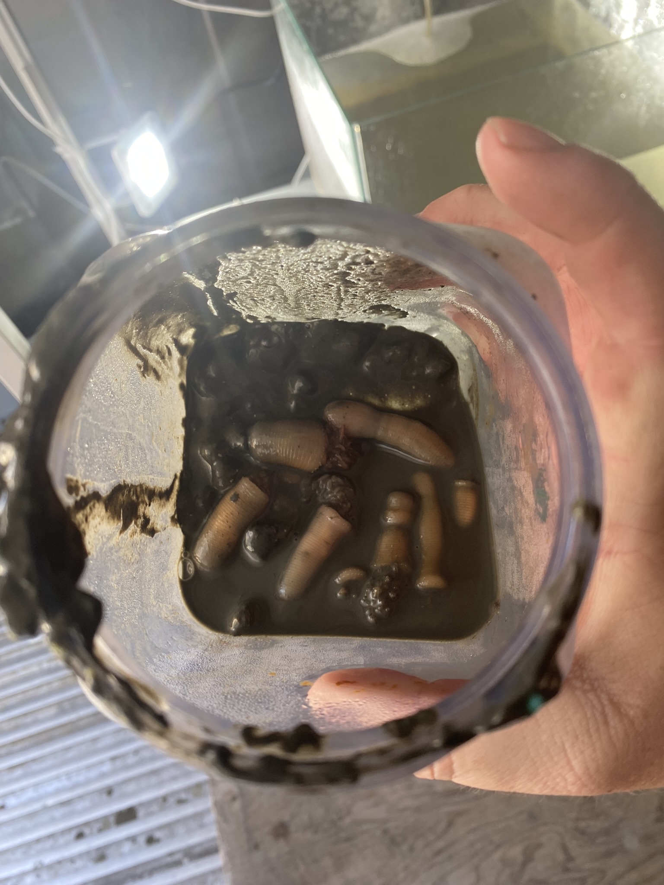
How far off is the bright ceiling light at (145, 164) from whoever took this picture (feet)? Roughly 5 feet
